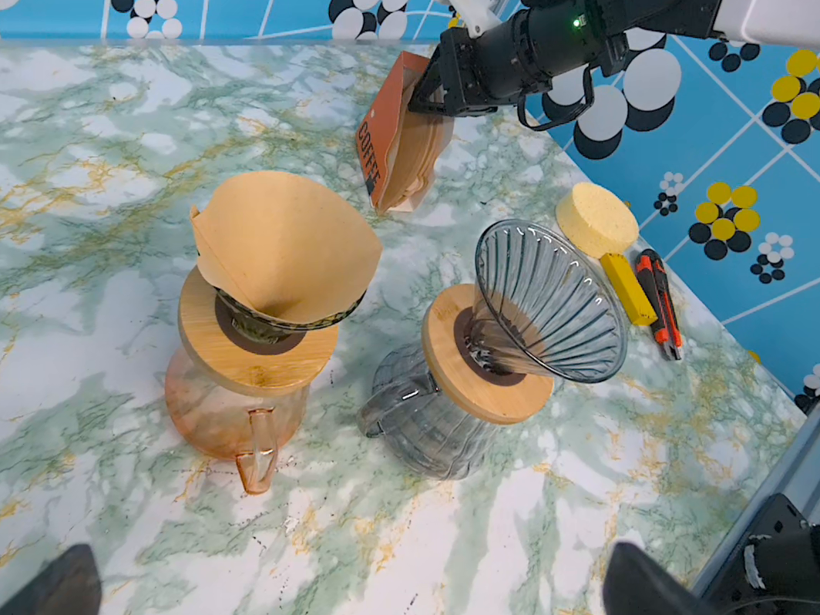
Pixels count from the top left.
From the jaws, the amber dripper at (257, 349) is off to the left as seen in the photo.
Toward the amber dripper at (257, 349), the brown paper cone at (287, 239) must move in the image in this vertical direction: down.
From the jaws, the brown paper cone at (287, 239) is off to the left as seen in the photo.
